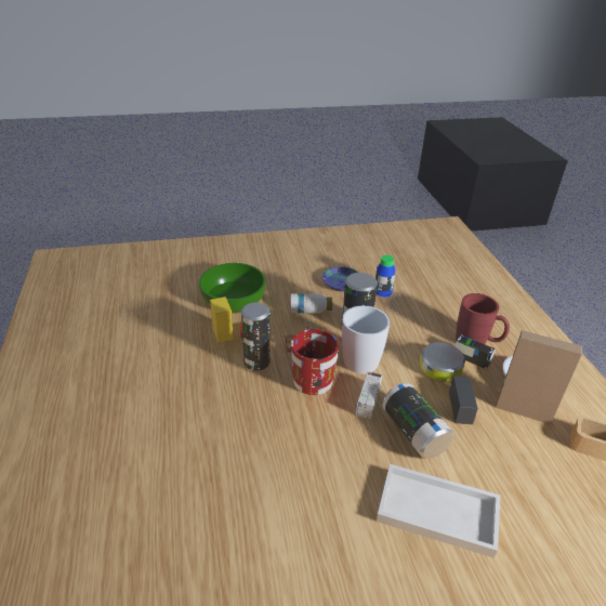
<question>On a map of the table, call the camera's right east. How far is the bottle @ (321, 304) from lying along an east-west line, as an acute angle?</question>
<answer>2°</answer>
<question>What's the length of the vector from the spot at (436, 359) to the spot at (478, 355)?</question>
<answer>9.4 cm</answer>
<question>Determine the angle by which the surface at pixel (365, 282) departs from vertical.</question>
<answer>89°</answer>
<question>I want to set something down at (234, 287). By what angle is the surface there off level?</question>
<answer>1°</answer>
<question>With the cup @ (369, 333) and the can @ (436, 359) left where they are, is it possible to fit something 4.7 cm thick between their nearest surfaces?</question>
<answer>Yes</answer>
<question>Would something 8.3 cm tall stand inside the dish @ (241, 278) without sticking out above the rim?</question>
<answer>No</answer>
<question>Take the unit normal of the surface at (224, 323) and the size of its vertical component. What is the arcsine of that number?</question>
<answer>0°</answer>
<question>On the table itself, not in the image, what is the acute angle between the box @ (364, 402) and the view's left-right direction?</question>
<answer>72°</answer>
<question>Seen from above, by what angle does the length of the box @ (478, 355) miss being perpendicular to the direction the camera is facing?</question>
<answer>34°</answer>
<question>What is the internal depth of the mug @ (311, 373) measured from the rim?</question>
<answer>9.2 cm</answer>
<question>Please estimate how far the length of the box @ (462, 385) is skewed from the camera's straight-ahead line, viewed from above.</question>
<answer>3°</answer>
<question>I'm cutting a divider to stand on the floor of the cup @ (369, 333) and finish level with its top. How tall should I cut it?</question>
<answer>10.3 cm</answer>
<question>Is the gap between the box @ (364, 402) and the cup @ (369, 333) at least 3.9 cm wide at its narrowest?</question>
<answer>No</answer>
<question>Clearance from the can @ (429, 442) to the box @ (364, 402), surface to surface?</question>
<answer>1.4 cm</answer>
